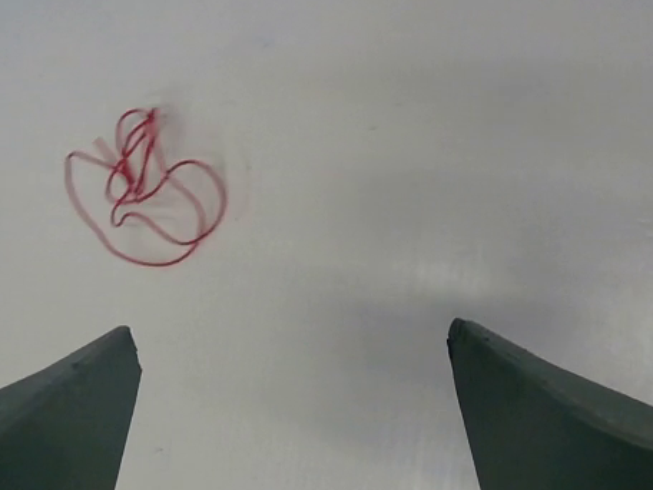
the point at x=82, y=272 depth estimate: 33.2 cm
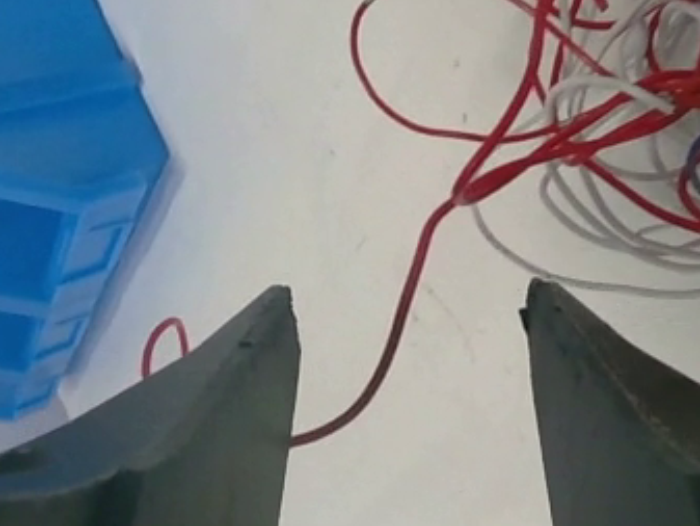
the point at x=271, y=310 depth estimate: 13.0 cm
